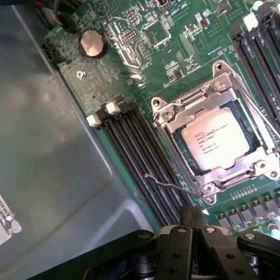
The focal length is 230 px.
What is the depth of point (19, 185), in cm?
12.3
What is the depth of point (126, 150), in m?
0.201
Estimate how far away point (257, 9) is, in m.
0.157
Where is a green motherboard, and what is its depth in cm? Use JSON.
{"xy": [180, 34], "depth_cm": 17.2}
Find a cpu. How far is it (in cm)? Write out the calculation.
Location: (216, 139)
Opposite edges: (201, 115), (231, 166)
Size in the image = √((231 − 201)² + (166 − 115)²) = 59 px
Real size ≈ 4.7 cm
Depth = focal length × real size / size in the image = 230 × 4.7 / 59 = 18.3 cm
